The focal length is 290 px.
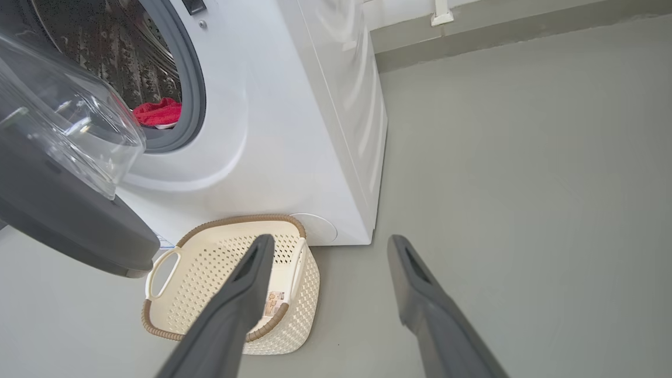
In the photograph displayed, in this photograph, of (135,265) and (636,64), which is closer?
(135,265)

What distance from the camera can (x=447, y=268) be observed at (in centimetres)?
47.4

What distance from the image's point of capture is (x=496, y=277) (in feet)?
1.442

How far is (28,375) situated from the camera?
0.578 metres

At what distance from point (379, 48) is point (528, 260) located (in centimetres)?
78.7

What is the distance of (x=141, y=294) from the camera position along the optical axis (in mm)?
649

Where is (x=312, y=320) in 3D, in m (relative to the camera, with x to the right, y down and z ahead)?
(-0.038, 0.210, 0.445)

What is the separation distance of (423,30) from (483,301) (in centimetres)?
86.8

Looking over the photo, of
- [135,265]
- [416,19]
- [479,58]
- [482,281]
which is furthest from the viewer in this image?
[416,19]

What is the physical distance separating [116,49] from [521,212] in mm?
836

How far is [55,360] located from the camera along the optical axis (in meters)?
0.587

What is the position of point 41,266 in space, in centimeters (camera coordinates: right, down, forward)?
(-100.4, 26.4, 88.6)

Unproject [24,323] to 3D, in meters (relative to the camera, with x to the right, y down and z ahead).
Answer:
(-0.867, 0.375, 0.705)

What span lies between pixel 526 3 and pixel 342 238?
35.00 inches

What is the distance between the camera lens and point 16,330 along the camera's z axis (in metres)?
0.693

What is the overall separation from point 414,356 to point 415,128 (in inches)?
20.91

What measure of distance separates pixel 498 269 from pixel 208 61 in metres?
0.497

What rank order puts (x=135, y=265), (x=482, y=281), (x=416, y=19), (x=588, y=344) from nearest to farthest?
1. (x=135, y=265)
2. (x=588, y=344)
3. (x=482, y=281)
4. (x=416, y=19)

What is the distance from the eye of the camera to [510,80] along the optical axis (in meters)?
0.749

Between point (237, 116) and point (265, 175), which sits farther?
point (265, 175)

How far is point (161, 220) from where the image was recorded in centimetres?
60.5

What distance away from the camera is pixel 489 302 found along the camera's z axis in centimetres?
41.9
